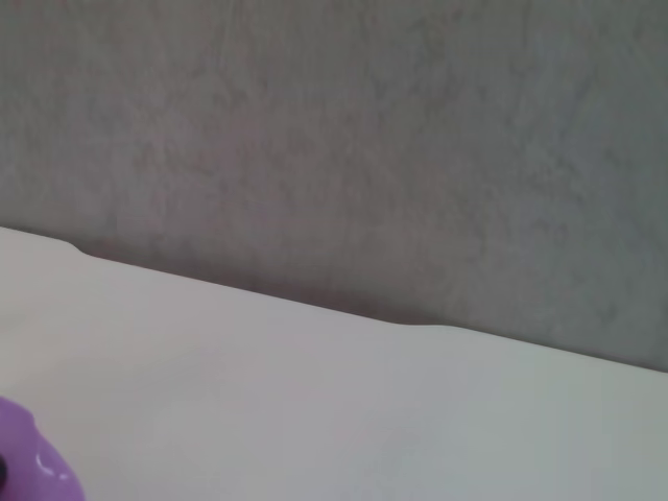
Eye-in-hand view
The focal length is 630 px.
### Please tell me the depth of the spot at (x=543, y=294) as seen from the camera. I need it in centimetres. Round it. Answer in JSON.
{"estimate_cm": 54}

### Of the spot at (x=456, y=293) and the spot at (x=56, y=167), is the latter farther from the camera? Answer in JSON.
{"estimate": true}

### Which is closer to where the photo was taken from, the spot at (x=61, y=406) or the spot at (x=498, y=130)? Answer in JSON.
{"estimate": "spot at (x=61, y=406)"}

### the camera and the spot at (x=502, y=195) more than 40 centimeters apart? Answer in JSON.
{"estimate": true}

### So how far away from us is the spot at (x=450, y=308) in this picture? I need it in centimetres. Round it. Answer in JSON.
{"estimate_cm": 57}

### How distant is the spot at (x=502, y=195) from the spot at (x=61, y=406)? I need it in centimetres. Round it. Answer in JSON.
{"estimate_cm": 36}

